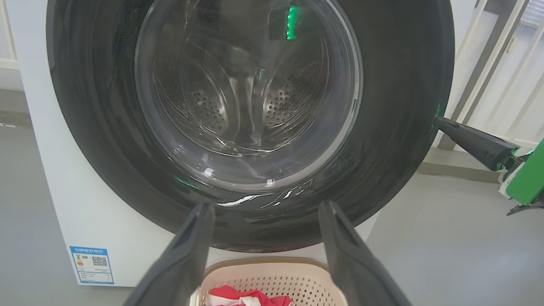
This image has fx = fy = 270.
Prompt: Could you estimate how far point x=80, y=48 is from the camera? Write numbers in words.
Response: Thirty-four centimetres

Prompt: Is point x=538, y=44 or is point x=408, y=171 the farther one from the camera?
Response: Point x=538, y=44

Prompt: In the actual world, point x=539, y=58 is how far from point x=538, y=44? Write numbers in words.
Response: Eight centimetres

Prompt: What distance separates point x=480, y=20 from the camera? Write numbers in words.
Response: One hundred forty-two centimetres

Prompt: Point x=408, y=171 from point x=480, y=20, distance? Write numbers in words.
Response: One hundred fifty centimetres

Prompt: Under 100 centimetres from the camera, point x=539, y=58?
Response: No

